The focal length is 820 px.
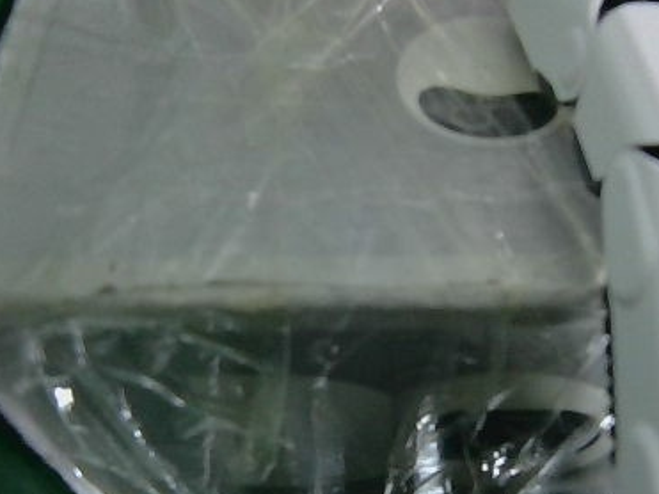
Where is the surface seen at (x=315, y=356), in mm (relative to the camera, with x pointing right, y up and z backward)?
(-3, -21, -158)

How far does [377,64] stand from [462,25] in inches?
0.92

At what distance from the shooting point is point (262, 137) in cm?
16.4

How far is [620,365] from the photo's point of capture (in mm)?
131

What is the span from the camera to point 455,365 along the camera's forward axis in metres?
0.162

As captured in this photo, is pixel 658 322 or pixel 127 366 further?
pixel 127 366

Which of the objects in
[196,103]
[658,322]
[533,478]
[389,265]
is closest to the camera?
[658,322]

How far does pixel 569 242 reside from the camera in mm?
151

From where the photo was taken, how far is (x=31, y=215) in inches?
6.01

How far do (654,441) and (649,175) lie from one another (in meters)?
0.045

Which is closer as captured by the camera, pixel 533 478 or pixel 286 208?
pixel 286 208

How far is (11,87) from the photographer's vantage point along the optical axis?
172 mm

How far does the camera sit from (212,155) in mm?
162

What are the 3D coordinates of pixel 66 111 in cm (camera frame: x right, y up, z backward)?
(-5.1, 2.6, -16.7)

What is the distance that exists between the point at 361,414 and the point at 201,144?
0.217 feet

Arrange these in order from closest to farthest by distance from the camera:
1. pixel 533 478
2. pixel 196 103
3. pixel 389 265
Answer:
pixel 389 265 → pixel 196 103 → pixel 533 478

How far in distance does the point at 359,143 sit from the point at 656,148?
0.056 meters

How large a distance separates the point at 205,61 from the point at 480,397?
0.091 m

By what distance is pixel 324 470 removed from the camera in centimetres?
20.2

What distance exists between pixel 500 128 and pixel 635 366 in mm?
61

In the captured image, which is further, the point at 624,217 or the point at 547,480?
the point at 547,480

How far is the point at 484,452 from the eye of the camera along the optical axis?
195 mm

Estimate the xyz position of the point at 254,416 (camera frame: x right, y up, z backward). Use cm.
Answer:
(-1.6, -3.7, -17.7)
